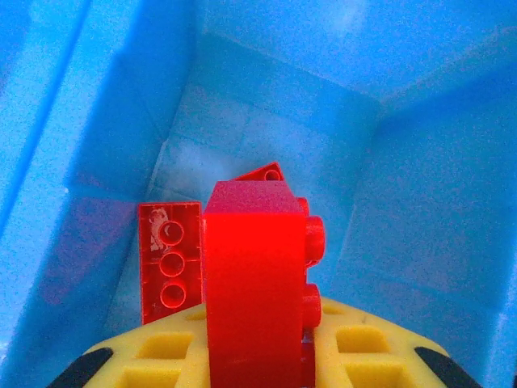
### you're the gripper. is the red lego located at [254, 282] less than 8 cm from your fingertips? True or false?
True.

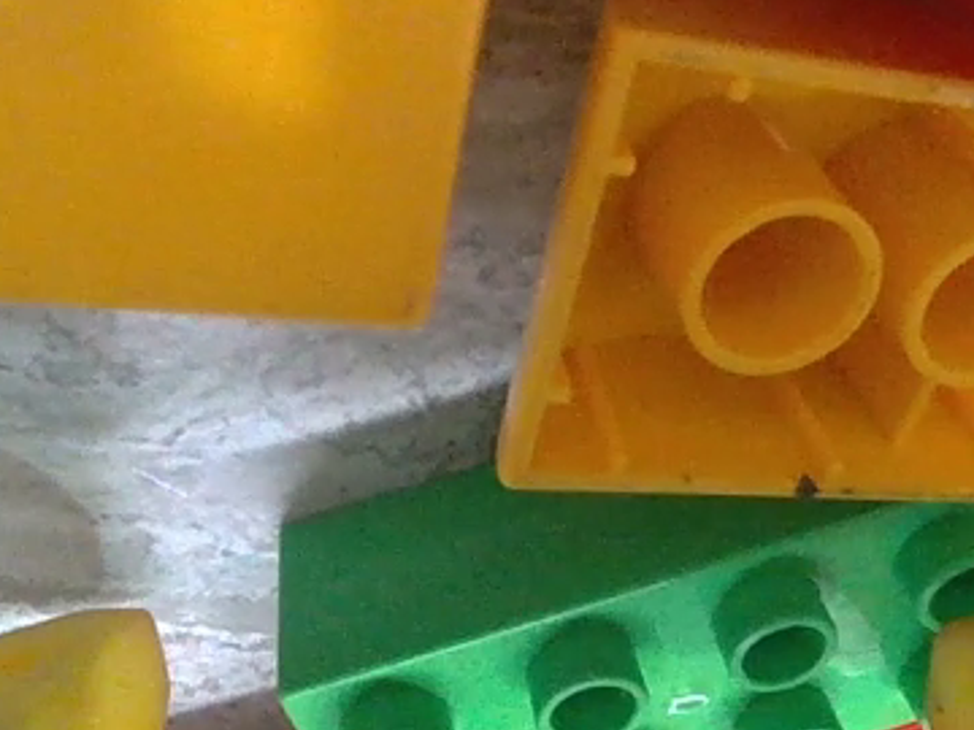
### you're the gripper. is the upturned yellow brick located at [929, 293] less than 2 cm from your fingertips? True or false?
False.

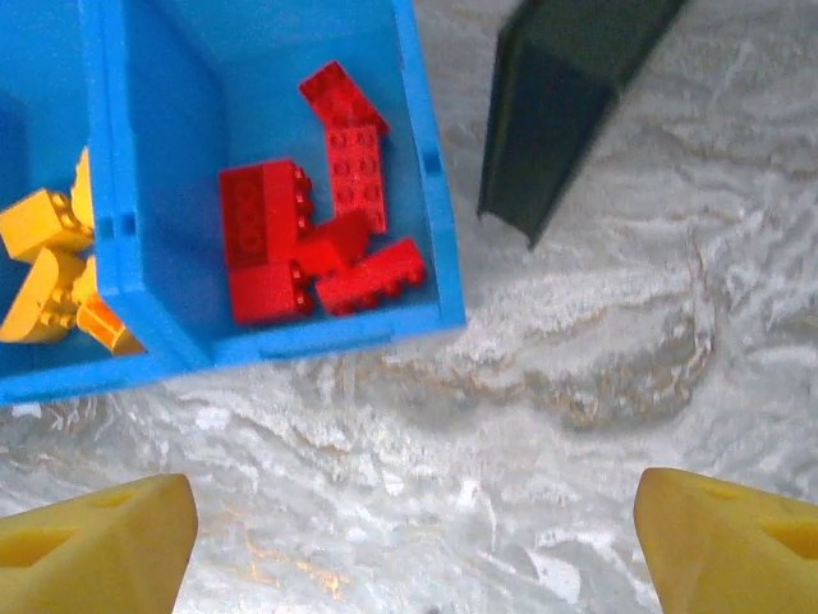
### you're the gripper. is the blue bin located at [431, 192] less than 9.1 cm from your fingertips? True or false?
False.

